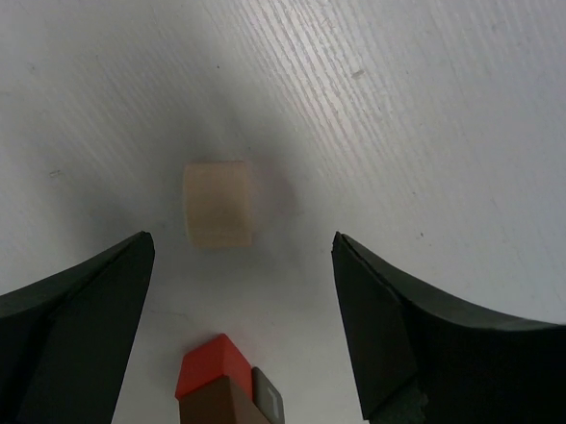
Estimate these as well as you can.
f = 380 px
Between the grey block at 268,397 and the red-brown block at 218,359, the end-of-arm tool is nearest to the red-brown block.
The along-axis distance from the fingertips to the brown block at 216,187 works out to three centimetres.
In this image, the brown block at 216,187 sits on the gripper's left.
